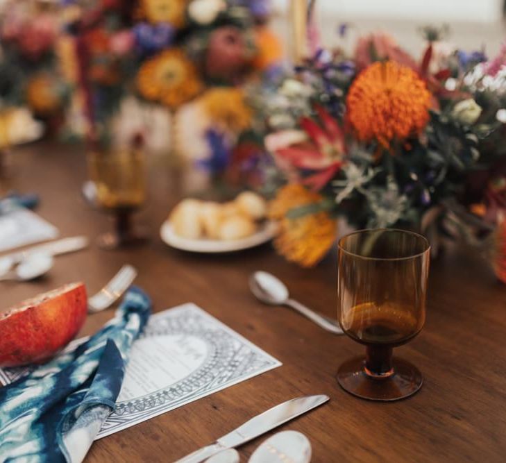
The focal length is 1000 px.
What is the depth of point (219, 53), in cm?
143.1
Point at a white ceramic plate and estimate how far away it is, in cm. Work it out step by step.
Location: (216, 243)
Edges: (164, 241), (273, 237)
Size in pixels = √((273 − 164)² + (241 − 237)²) = 109 px
Physical size ≈ 12.8 cm
Depth = focal length × physical size ÷ size in pixels = 1000 × 12.8 ÷ 109 = 117.4 cm
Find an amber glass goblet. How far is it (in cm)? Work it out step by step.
Location: (382, 308)
Edges: (377, 400), (384, 229)
Size in pixels = √((384 − 377)² + (400 − 229)²) = 171 px
Physical size ≈ 14.7 cm
Depth = focal length × physical size ÷ size in pixels = 1000 × 14.7 ÷ 171 = 86.0 cm
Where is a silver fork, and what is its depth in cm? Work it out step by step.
Location: (112, 289)
Edges: (89, 312), (135, 268)
Size in pixels = √((135 − 89)² + (312 − 268)²) = 64 px
Physical size ≈ 6.8 cm
Depth = focal length × physical size ÷ size in pixels = 1000 × 6.8 ÷ 64 = 106.2 cm
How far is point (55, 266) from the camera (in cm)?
116.9
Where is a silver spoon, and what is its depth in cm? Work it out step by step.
Location: (282, 298)
Edges: (250, 277), (342, 333)
Size in pixels = √((342 − 250)² + (333 − 277)²) = 108 px
Physical size ≈ 11.3 cm
Depth = focal length × physical size ÷ size in pixels = 1000 × 11.3 ÷ 108 = 104.6 cm
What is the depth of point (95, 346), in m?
0.939
